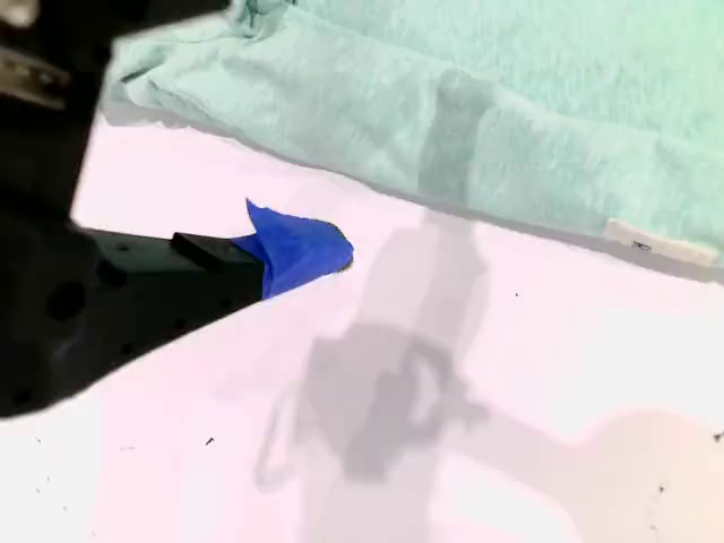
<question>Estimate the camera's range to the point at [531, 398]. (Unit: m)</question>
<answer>Looks like 0.113 meters.</answer>
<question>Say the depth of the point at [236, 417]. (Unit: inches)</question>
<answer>6.6 inches, roughly.</answer>
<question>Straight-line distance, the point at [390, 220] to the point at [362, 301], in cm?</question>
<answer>About 2.8 centimeters apart.</answer>
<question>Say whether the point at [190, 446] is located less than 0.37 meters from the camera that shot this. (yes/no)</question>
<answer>Yes</answer>
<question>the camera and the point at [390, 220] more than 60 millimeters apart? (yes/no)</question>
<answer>Yes</answer>
